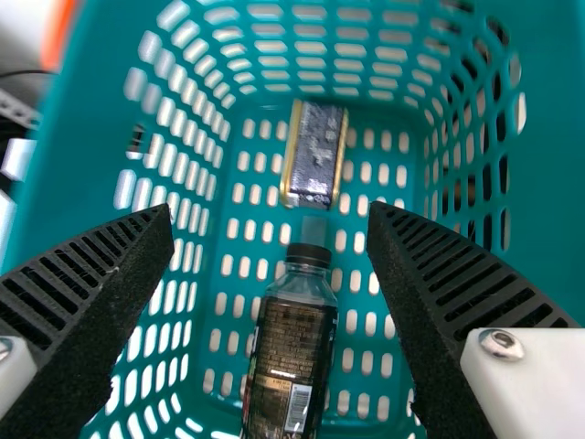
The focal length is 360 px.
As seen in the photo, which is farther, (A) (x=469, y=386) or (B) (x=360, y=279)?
(B) (x=360, y=279)

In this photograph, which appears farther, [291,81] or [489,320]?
[291,81]

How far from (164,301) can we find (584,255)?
0.869ft

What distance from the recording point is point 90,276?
3.63 inches

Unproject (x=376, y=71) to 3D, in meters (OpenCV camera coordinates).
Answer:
(0.076, -0.130, 0.325)

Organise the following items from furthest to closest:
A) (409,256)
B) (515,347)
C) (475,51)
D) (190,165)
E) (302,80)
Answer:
(302,80)
(190,165)
(475,51)
(409,256)
(515,347)

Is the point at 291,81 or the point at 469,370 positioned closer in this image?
the point at 469,370

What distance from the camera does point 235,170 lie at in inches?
15.06

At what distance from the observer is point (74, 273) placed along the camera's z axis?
0.302ft

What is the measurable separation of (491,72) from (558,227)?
0.410 feet

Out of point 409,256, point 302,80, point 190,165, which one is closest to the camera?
point 409,256

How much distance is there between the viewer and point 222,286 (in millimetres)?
358

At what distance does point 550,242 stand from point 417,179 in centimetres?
19.6

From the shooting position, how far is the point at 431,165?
33.0 cm

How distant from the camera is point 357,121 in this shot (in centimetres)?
38.0

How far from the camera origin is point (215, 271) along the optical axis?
36.1cm

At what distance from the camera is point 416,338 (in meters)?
0.09

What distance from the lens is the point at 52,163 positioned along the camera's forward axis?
17.5cm

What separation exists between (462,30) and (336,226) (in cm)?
19.6

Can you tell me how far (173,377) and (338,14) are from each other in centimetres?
32.5

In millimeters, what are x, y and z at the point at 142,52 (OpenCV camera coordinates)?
(-100, -107, 235)

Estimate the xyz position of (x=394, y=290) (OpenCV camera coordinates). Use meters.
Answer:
(0.030, 0.023, 0.107)

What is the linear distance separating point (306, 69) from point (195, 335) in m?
0.27
